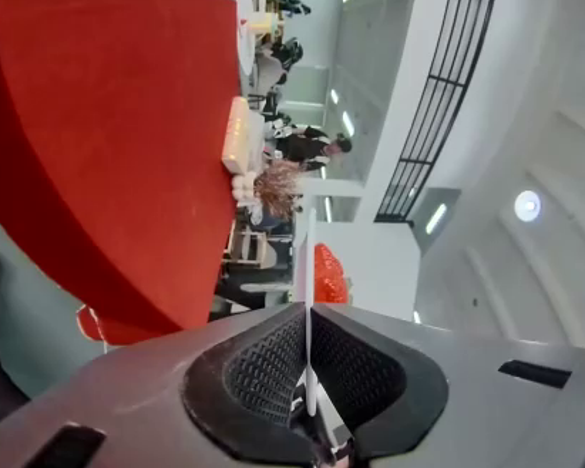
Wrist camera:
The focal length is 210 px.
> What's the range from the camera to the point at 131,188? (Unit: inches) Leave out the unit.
9.4
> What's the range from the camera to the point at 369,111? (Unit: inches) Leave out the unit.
131.6
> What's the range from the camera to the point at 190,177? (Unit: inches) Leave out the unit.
16.2
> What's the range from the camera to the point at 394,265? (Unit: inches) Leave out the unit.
148.7
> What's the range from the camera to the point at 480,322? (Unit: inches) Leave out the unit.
140.0
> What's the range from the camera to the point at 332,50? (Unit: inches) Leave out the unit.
164.8
